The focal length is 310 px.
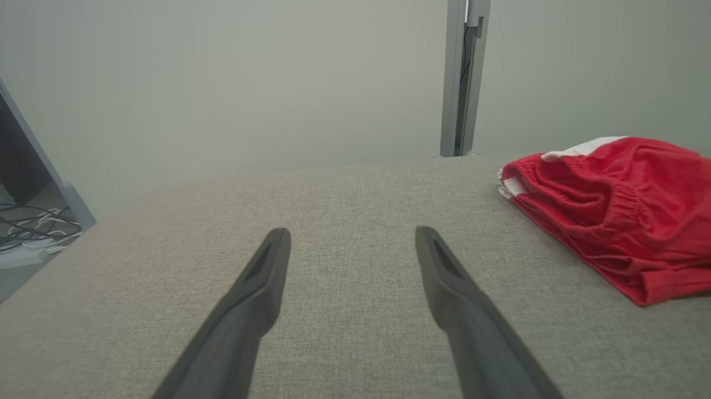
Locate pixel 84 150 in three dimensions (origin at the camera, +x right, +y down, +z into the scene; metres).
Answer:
(-0.658, -0.119, 0.751)

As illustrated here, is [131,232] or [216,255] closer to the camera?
[216,255]

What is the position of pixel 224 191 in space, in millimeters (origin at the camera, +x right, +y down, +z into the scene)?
(-157, -9, 379)

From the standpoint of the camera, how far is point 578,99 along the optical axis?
62.1 centimetres

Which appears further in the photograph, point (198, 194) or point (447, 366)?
point (198, 194)

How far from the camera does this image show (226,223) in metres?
0.312

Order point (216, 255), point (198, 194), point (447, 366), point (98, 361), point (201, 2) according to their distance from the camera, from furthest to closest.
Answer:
1. point (201, 2)
2. point (198, 194)
3. point (216, 255)
4. point (98, 361)
5. point (447, 366)

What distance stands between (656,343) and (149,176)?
92.4 centimetres

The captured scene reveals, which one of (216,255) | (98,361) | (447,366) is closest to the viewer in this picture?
(447,366)

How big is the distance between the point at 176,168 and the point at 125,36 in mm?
287

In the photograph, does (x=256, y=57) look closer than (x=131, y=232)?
No

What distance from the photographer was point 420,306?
195 mm

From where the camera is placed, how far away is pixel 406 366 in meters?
0.164

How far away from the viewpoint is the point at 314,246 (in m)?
0.259

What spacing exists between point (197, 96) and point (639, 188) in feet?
2.394

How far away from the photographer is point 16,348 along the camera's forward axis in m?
0.207

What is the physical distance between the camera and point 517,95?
629mm

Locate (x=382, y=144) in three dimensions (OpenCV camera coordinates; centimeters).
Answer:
(5.9, -12.0, 69.3)

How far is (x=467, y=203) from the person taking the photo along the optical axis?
29.0cm

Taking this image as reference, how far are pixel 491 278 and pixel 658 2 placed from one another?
2.217 ft

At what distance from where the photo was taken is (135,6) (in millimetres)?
587

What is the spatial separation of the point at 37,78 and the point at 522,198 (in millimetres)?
961

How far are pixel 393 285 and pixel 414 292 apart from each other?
0.051ft
